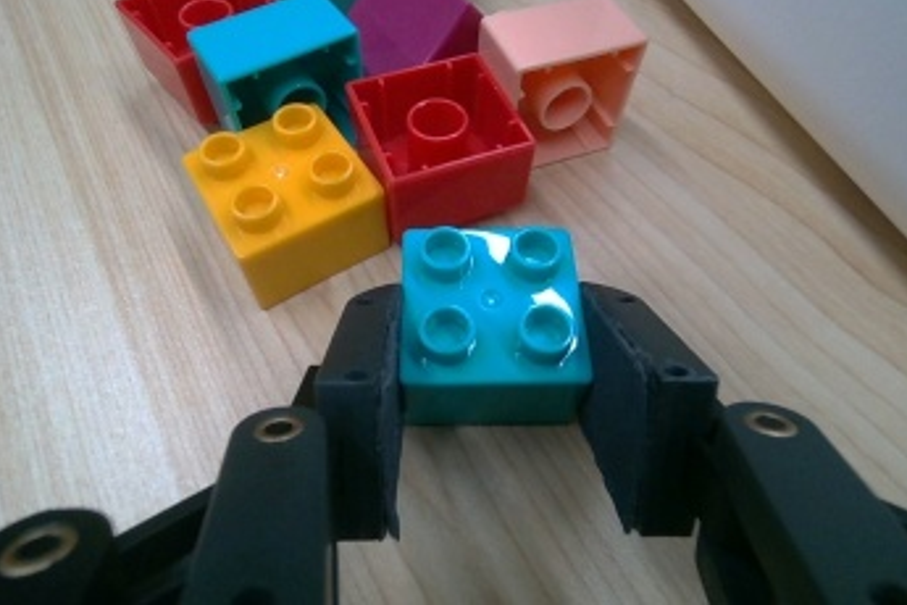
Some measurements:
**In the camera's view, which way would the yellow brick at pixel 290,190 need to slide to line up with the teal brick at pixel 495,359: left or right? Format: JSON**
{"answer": "right"}

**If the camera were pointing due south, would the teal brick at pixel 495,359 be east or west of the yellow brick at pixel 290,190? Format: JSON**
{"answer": "west"}

